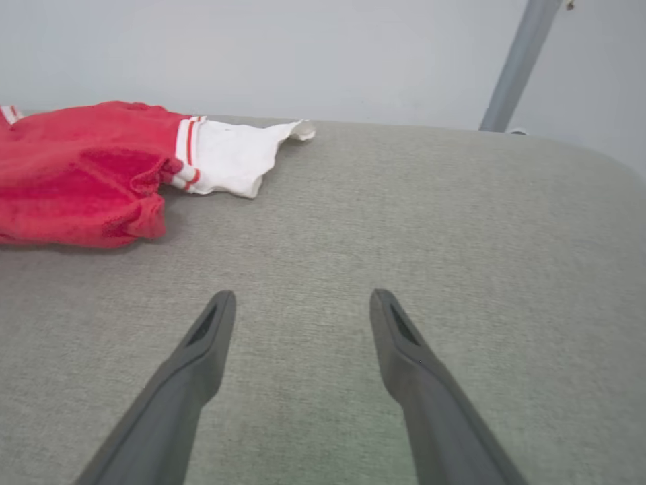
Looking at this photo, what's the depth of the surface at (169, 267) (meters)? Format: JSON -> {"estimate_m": 0.21}
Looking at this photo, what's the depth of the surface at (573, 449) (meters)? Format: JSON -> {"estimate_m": 0.17}
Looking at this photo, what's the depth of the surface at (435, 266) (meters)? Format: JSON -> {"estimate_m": 0.23}
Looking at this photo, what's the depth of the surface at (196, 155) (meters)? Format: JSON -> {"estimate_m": 0.27}
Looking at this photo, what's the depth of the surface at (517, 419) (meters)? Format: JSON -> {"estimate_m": 0.17}
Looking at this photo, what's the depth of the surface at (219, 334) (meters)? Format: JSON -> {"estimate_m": 0.09}
